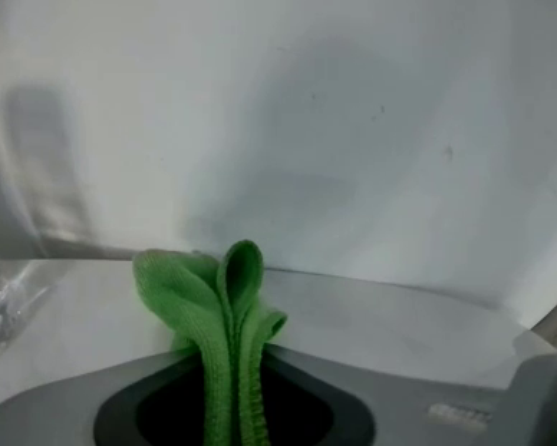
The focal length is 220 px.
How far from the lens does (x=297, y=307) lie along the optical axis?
14.9cm

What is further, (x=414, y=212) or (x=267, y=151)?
(x=414, y=212)

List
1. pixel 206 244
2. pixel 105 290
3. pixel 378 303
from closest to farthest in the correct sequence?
pixel 105 290
pixel 206 244
pixel 378 303

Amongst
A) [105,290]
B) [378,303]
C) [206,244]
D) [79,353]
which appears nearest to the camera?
[79,353]

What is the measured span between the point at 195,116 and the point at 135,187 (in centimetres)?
6.1

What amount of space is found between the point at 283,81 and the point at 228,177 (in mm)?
61

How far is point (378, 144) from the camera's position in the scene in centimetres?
12.5

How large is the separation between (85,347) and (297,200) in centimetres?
15.5

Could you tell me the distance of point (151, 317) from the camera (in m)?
0.107

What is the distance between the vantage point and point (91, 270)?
0.114 metres

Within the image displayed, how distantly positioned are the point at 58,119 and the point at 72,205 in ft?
0.216

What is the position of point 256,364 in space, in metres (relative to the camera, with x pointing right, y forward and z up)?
(-0.007, 0.080, -0.059)

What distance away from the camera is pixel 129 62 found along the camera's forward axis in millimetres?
80

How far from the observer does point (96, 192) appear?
0.380ft

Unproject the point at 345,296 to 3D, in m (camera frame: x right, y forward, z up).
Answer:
(0.055, 0.171, -0.058)

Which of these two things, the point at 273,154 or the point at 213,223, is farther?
the point at 213,223

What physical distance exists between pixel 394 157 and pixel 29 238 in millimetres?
311

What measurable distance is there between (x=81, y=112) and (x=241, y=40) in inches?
3.87

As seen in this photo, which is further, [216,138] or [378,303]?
[378,303]

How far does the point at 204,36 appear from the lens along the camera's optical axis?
0.268ft

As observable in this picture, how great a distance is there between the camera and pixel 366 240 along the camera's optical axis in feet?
0.551

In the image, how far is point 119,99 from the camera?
8.9 centimetres

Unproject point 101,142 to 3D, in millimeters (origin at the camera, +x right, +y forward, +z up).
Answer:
(-103, 99, 51)
